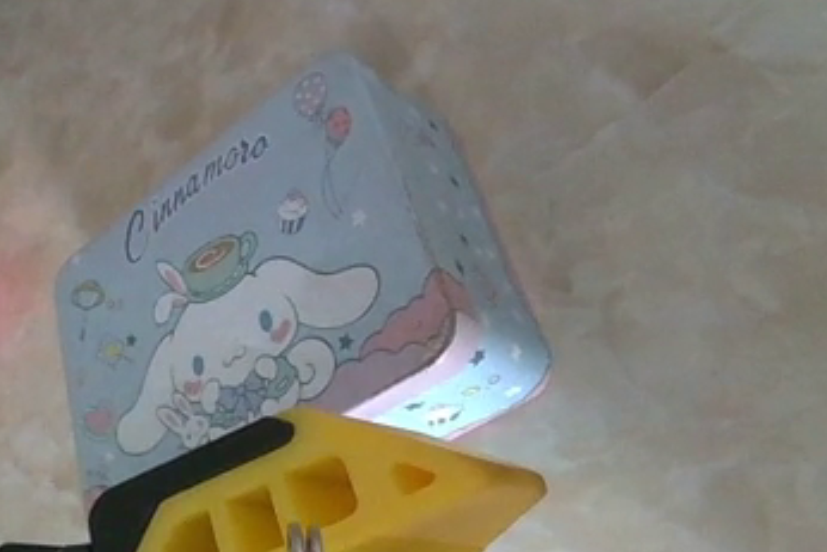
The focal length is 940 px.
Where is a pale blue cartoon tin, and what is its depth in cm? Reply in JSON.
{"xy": [321, 264], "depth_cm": 31.8}
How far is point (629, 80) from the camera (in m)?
0.345
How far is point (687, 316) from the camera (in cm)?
31.0
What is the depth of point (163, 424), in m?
0.348
